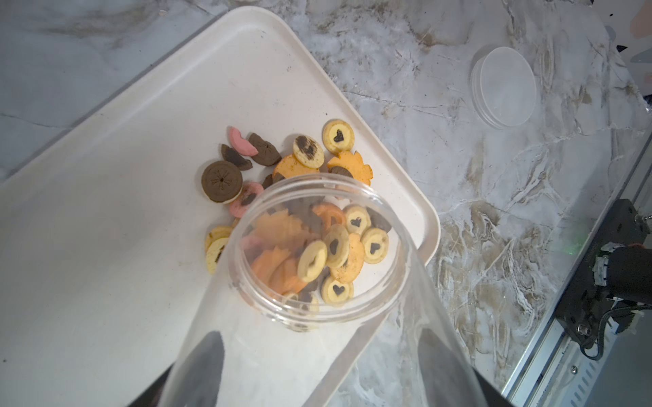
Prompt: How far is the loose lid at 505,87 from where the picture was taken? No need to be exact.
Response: 11in

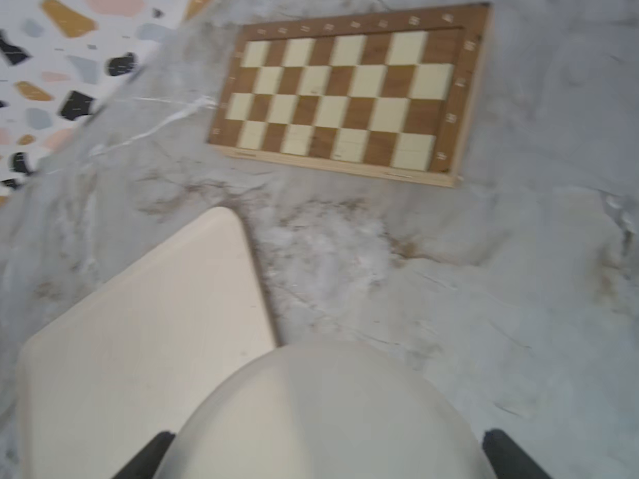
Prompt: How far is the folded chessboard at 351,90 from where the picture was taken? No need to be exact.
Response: 11in

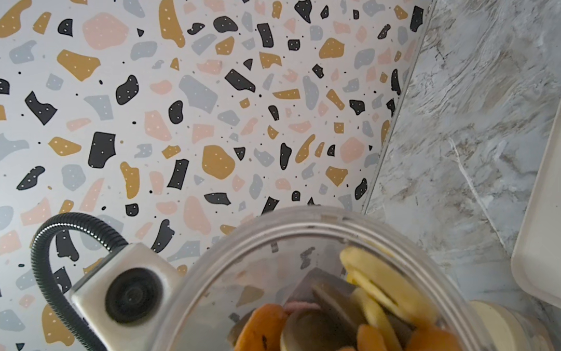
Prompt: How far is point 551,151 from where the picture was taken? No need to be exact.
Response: 16in

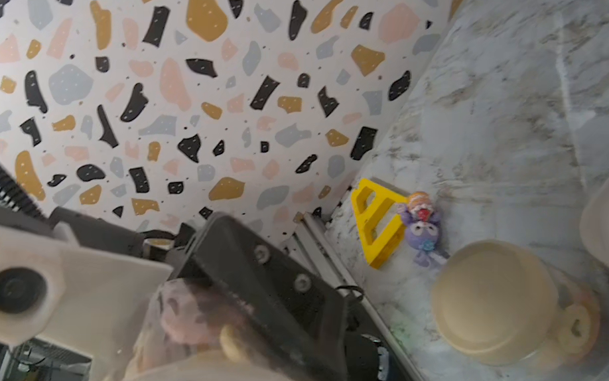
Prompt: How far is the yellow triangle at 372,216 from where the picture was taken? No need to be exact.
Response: 25in

